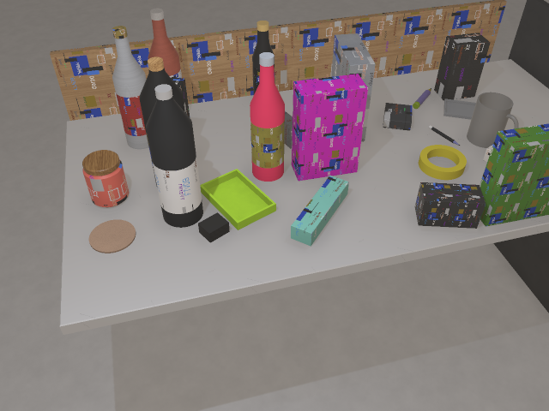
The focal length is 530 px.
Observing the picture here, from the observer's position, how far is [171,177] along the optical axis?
104.7 cm

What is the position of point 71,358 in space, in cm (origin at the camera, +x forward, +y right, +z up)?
(162.5, -61.9, -46.7)

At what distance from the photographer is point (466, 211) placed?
3.631 feet

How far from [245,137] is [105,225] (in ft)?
1.437

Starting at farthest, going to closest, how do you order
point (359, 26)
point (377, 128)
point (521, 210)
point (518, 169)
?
point (359, 26) > point (377, 128) > point (521, 210) > point (518, 169)

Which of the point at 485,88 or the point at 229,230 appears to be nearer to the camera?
the point at 229,230

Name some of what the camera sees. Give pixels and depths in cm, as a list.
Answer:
- box [328, 126]: 116.8 cm
- coaster [112, 236]: 111.5 cm
- bottle [129, 90]: 123.6 cm

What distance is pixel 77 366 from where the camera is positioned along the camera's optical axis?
1.604 metres

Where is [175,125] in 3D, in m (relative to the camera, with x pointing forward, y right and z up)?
(0.983, -0.183, 0.148)

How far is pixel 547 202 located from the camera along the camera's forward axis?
3.729 ft

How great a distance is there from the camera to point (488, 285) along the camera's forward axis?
1833mm

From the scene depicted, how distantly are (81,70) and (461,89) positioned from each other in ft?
3.509

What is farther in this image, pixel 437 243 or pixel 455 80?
pixel 455 80

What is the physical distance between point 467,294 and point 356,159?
0.829 meters

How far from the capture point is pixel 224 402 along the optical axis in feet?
4.988

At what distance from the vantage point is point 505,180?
1055 millimetres

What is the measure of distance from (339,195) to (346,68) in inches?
12.49

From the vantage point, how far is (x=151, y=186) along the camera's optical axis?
1242 mm
